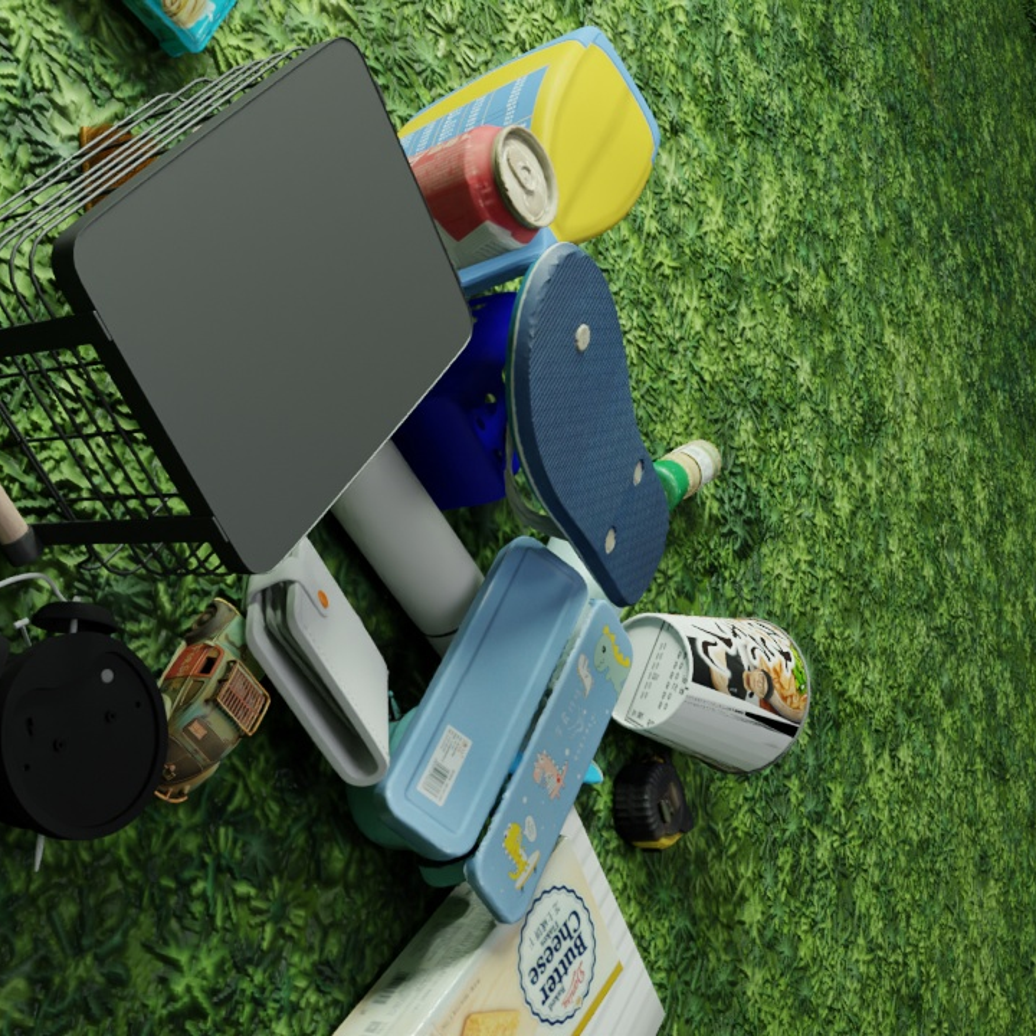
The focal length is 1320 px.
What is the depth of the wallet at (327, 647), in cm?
71.6
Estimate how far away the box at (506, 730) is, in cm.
76.5
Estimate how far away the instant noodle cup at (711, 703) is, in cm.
99.4
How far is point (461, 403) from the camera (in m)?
0.789
